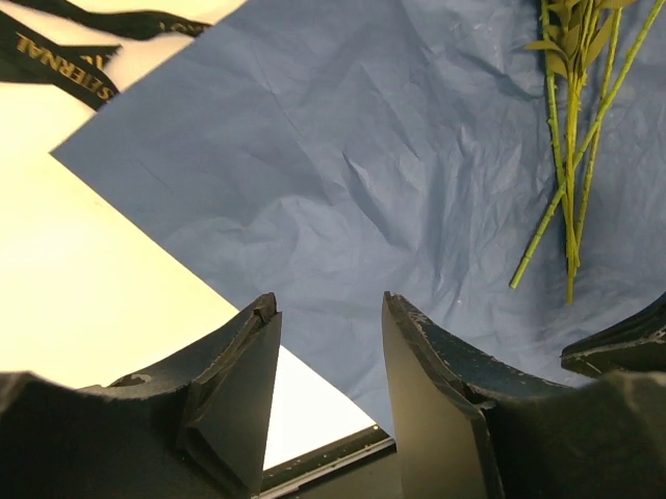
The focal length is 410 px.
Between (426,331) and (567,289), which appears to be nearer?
(426,331)

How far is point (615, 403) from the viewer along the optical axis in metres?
0.034

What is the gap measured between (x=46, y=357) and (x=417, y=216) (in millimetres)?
305

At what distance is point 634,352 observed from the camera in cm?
30.6

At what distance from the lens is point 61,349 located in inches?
12.10

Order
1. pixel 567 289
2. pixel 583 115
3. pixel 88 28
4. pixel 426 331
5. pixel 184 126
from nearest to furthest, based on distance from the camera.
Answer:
pixel 426 331, pixel 184 126, pixel 88 28, pixel 583 115, pixel 567 289

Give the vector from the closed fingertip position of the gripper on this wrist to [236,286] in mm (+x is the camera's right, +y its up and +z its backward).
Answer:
(-61, -2, -110)

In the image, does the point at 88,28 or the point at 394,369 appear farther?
the point at 88,28

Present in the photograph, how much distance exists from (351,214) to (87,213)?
0.189 metres

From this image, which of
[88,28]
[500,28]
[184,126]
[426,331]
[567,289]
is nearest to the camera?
[426,331]

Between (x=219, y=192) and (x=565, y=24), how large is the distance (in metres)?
0.285

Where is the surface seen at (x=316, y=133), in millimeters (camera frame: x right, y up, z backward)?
(-13, 82, -275)

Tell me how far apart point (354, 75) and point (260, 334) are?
0.790 ft

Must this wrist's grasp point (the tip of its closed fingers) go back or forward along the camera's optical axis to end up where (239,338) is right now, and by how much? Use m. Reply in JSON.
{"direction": "back", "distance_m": 0.051}

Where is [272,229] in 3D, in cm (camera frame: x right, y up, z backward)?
(-4.0, 1.7, -26.1)

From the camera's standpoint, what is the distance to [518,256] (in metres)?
0.362

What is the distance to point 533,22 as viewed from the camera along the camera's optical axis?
32.0cm

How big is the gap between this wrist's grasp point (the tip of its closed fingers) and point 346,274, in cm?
15.2

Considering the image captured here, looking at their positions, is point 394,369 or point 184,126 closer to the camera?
point 394,369

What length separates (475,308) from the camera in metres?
0.363

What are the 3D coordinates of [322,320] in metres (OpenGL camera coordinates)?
(-0.010, -0.049, -0.309)

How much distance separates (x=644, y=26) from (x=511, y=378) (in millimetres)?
387

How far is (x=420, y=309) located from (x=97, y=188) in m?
0.256

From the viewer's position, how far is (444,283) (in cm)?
35.3

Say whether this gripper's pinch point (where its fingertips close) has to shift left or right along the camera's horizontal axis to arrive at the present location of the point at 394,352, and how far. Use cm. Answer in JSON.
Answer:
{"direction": "right", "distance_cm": 1.9}

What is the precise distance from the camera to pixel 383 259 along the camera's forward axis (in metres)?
0.312

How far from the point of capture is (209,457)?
0.223ft
